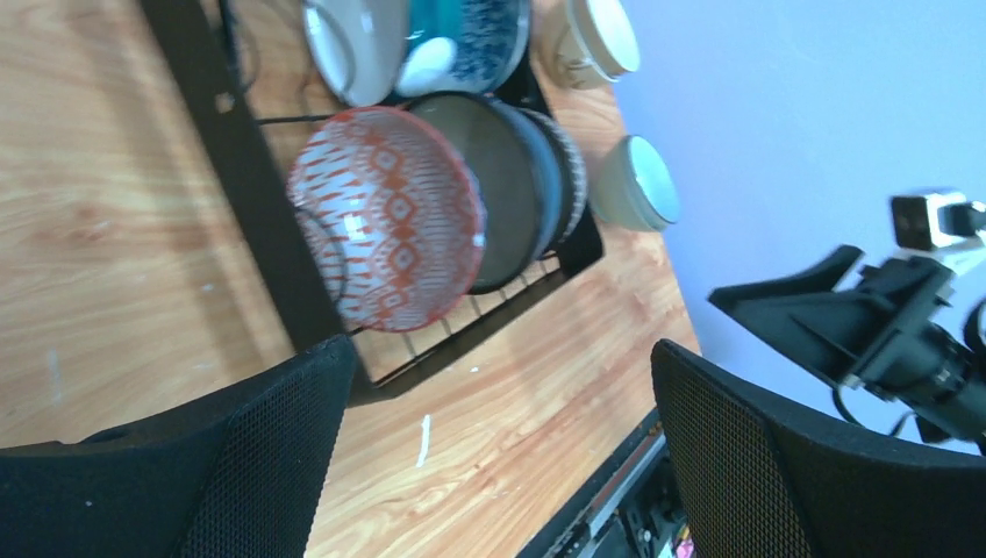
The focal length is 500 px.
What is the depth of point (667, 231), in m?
0.81
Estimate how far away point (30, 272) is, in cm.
20.3
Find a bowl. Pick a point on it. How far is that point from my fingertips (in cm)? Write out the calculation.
Where the fingertips would meet: at (499, 346), depth ~ 14.9 cm
Bowl: at (381, 183), depth ~ 26.8 cm
Ahead = object depth - fingertip depth = 26.8 - 14.9 = 11.9 cm
Right of the fingertips ~ -6.3 cm
Down from the fingertips ~ -7.3 cm
Straight-line distance = sqrt(ahead**2 + right**2 + down**2) = sqrt(11.9**2 + (-6.3)**2 + (-7.3)**2) = 15.3 cm
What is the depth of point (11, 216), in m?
0.20
